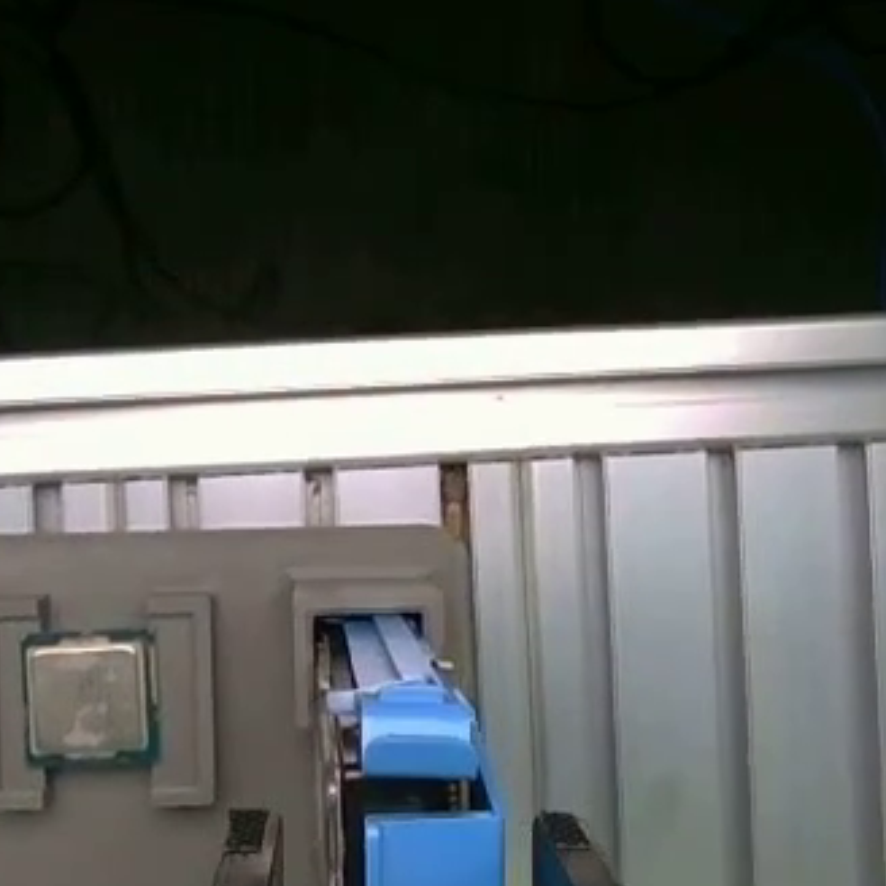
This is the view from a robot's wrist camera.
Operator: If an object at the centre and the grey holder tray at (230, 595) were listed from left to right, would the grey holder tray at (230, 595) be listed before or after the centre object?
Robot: before
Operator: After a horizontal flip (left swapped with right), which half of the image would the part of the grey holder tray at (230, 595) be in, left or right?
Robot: right
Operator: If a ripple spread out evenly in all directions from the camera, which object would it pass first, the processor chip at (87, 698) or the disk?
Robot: the disk
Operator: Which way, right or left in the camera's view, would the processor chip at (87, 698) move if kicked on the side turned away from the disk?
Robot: right
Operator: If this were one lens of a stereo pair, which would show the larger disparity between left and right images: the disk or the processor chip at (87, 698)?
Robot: the disk
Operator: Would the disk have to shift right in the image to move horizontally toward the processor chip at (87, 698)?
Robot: no
